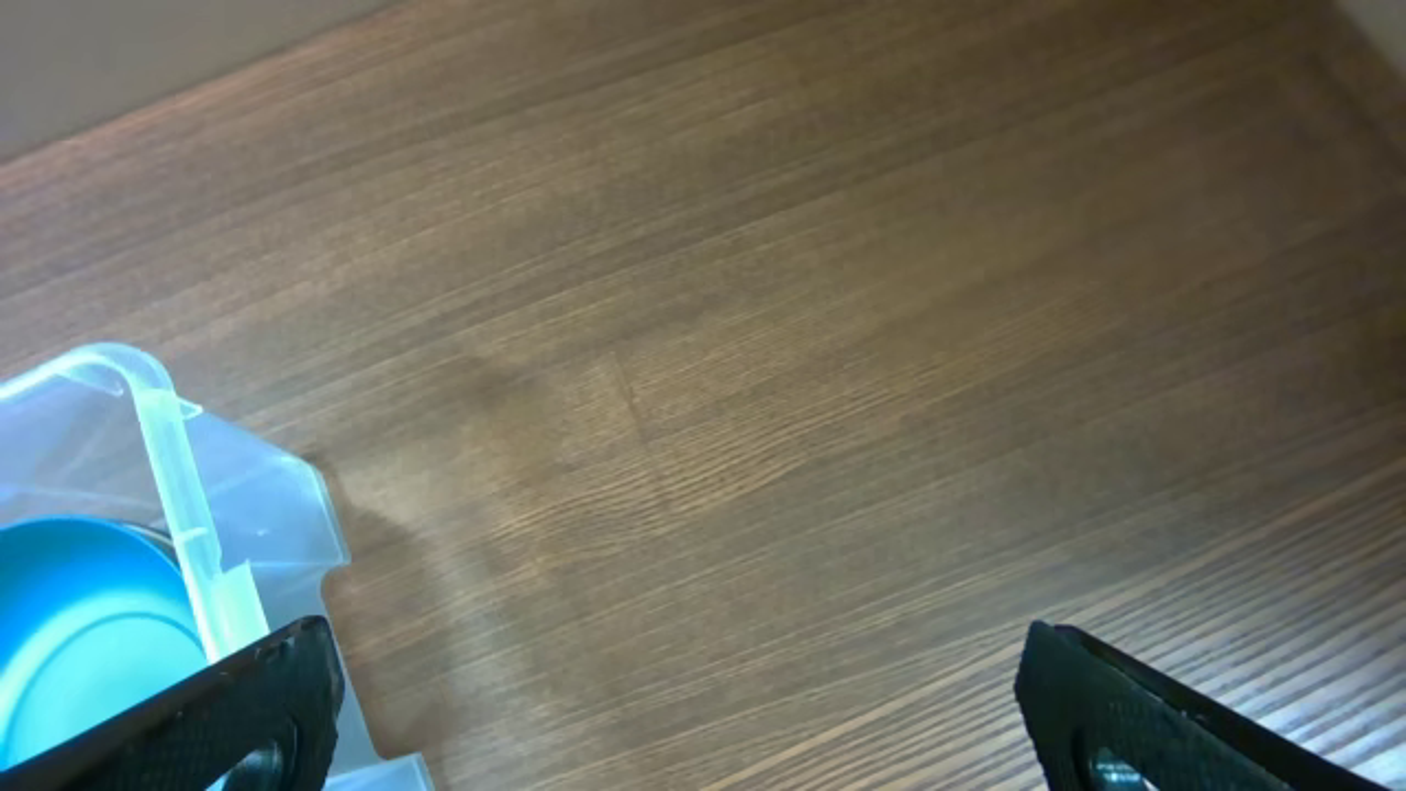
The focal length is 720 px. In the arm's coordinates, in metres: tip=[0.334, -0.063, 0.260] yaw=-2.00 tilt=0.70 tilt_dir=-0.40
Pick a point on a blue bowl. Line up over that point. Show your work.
Blue bowl: at (99, 638)
Going straight down, the gripper lands at: (713, 609)
Offset right in the image ≈ -0.294 m
Offset up in the image ≈ -0.017 m
Image right, in the arm's axes = (cos(yaw), sin(yaw)) = (cos(-2.00), sin(-2.00)) = (-0.416, -0.909)
Image up, in the arm's axes = (-sin(yaw), cos(yaw)) = (0.909, -0.416)
Move = offset right × image right + offset up × image up = -0.294 × (-0.416, -0.909) + (-0.017) × (0.909, -0.416) = (0.107, 0.274) m
Goal = tip + move = (0.334, -0.063) + (0.107, 0.274) = (0.441, 0.211) m
Distance to move = √(0.107² + 0.274²) = 0.294 m
Already lined up (within 0.02 m)? 0.294 ≥ 0.02, so no
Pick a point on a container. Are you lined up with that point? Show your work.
Container: at (119, 458)
Going straight down, the gripper lands at: (713, 609)
Offset right in the image ≈ -0.263 m
Offset up in the image ≈ 0.062 m
Image right, in the arm's axes = (cos(yaw), sin(yaw)) = (cos(-2.00), sin(-2.00)) = (-0.416, -0.909)
Image up, in the arm's axes = (-sin(yaw), cos(yaw)) = (0.909, -0.416)
Move = offset right × image right + offset up × image up = -0.263 × (-0.416, -0.909) + 0.062 × (0.909, -0.416) = (0.166, 0.213) m
Goal = tip + move = (0.334, -0.063) + (0.166, 0.213) = (0.500, 0.150) m
Distance to move = √(0.166² + 0.213²) = 0.270 m
Lined up (within 0.02 m)? 0.270 ≥ 0.02, so no
